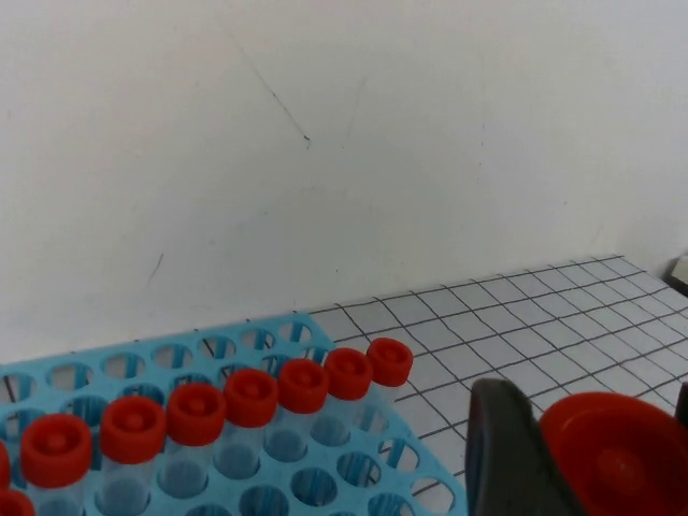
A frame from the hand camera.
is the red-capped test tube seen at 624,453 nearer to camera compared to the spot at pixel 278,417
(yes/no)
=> yes
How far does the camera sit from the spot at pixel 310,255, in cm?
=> 57.4 centimetres
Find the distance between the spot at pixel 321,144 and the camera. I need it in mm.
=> 513 millimetres
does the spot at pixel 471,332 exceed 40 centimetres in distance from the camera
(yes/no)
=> yes
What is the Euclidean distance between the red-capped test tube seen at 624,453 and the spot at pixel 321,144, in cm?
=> 42.2 centimetres
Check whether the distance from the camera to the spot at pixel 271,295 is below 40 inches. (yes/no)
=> yes
